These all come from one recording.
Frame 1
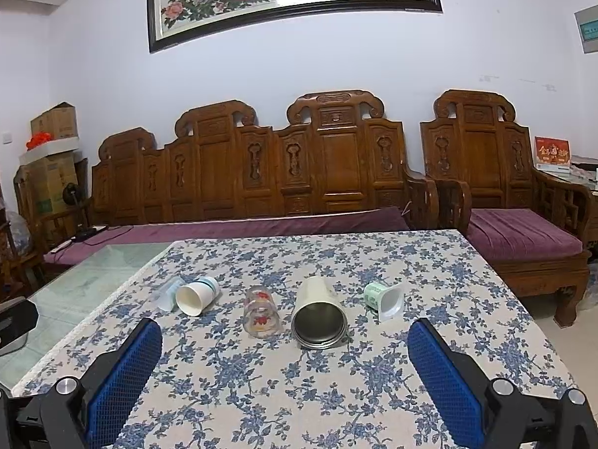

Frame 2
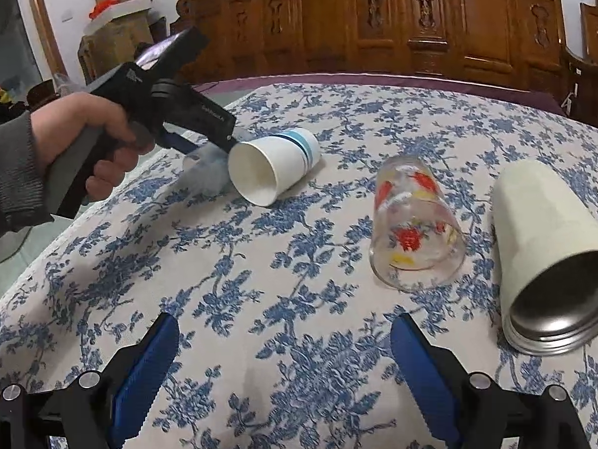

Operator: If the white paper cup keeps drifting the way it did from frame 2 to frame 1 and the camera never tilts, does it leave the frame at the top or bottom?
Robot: bottom
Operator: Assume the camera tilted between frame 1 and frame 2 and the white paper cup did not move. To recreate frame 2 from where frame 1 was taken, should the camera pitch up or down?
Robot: down
